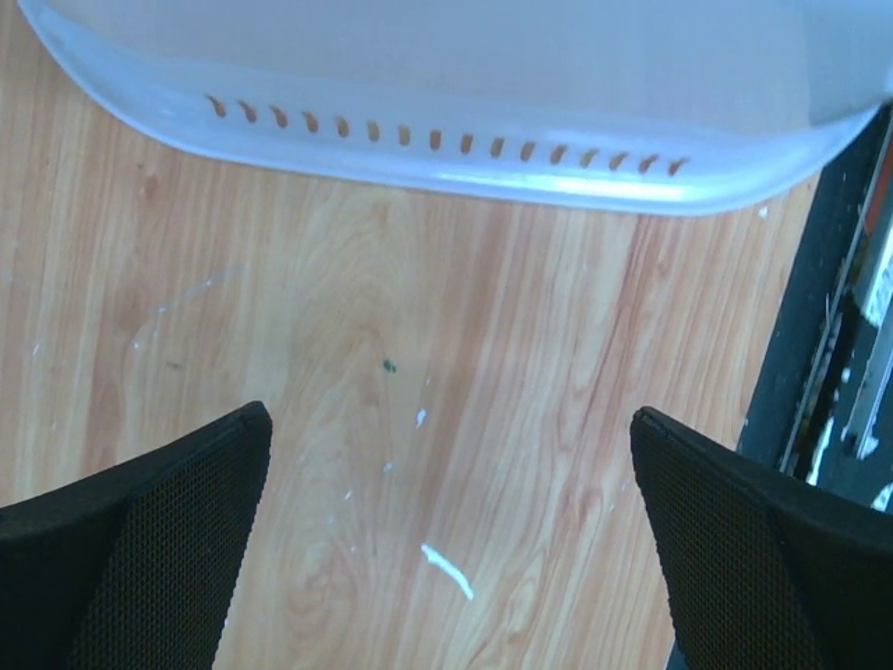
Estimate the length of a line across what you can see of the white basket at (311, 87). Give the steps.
True span ≈ 31.6 cm
Edge pixels: (51, 53), (861, 127)
Apparent span = √((861 - 51)² + (127 - 53)²) = 813 px
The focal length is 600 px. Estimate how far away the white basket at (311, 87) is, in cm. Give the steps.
Depth = focal length · true span / apparent span = 600 · 31.6 / 813 = 23.3 cm
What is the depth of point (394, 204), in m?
0.24
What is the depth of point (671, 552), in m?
0.12
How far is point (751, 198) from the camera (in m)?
0.24
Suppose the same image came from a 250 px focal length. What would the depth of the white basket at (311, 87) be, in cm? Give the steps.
Depth = focal length · true span / apparent span = 250 · 31.6 / 813 = 9.7 cm
